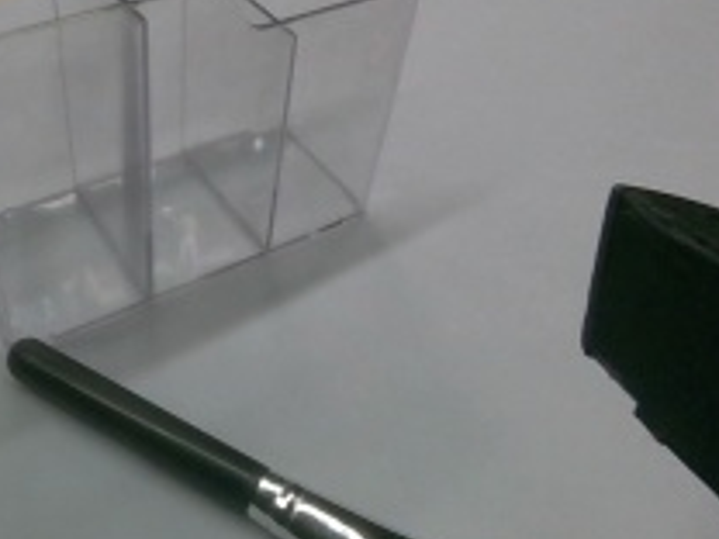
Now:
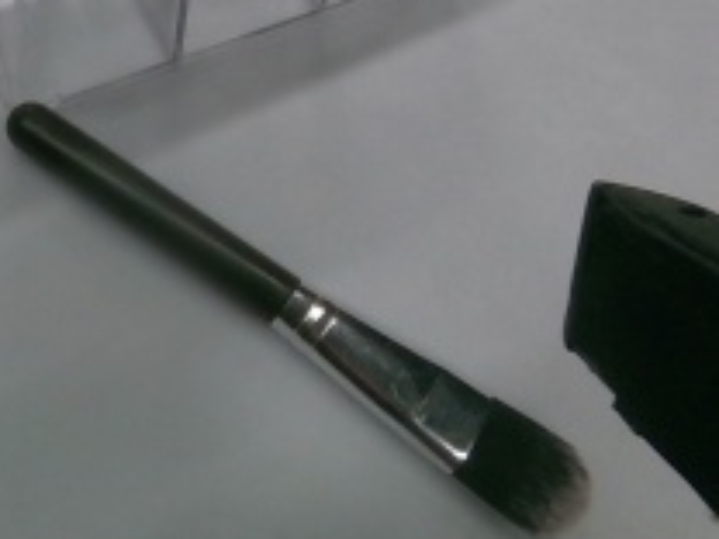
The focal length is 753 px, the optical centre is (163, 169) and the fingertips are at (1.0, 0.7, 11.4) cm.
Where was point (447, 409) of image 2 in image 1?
out of view
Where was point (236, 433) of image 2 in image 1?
out of view
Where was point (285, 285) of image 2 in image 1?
[253, 475]
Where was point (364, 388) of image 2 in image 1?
out of view
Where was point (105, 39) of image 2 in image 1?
[89, 287]
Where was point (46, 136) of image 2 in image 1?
[40, 365]
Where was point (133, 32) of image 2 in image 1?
[112, 280]
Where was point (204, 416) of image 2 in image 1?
out of view
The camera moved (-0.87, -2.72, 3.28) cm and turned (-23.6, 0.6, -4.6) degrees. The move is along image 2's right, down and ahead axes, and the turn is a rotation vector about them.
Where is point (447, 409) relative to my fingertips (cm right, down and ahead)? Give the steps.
Same point in image 1: out of view, so can't triangulate
Depth: about 14.9 cm
Right of the camera = (x - centre x) * depth / focal length = (447 - 163) * 14.9 / 753 = 5.6 cm
Down from the camera = (y - centre y) * depth / focal length = (409 - 169) * 14.9 / 753 = 4.7 cm
From the fingertips = (right, down, depth) - fingertips = (5.6, 4.7, 14.9) - (1.0, 0.7, 11.4) = (4.6, 4.0, 3.5) cm
Between the fingers? no
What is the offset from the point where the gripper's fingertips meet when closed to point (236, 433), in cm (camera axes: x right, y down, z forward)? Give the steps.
Same point in image 1: out of view, so can't triangulate
Depth: about 15.4 cm
Right of the camera = (x - centre x) * depth / focal length = (236 - 163) * 15.4 / 753 = 1.5 cm
Down from the camera = (y - centre y) * depth / focal length = (433 - 169) * 15.4 / 753 = 5.4 cm
From the fingertips = (right, down, depth) - fingertips = (1.5, 5.4, 15.4) - (1.0, 0.7, 11.4) = (0.5, 4.7, 4.0) cm
Between the fingers? no
